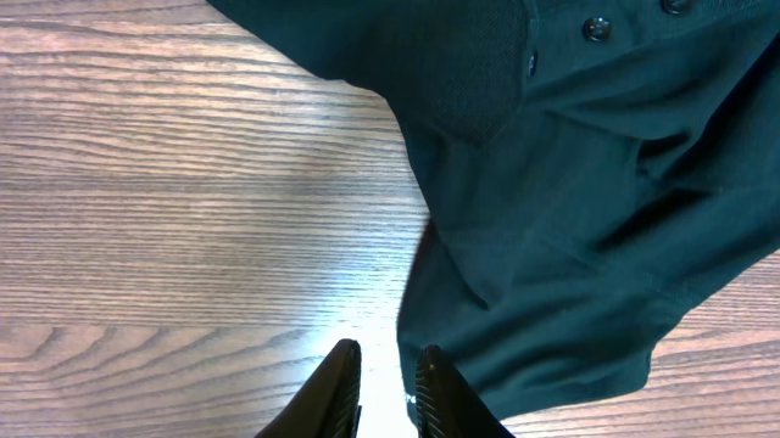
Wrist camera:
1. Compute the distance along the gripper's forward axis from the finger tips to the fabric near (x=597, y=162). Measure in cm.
11.8
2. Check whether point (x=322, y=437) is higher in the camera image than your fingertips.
no
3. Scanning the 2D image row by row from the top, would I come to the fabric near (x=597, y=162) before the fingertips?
yes
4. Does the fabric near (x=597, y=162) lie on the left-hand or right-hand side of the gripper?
right
